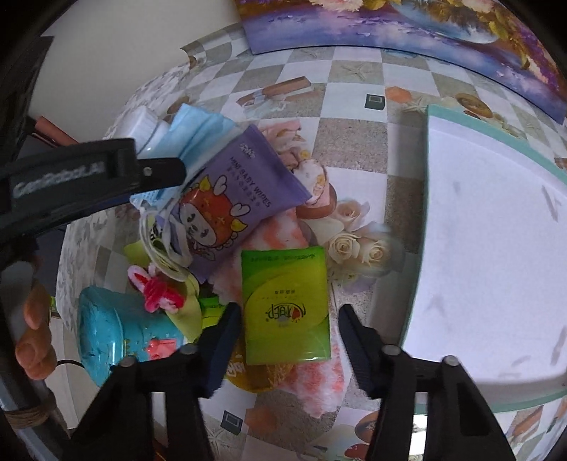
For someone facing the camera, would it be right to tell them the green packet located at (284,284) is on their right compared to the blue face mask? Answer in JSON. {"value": "no"}
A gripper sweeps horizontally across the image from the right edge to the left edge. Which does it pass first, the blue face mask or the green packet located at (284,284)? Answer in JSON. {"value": "the green packet"}
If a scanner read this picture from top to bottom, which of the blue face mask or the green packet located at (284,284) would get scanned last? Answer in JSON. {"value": "the green packet"}
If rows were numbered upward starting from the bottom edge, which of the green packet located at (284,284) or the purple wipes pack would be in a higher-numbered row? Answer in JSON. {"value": "the purple wipes pack"}
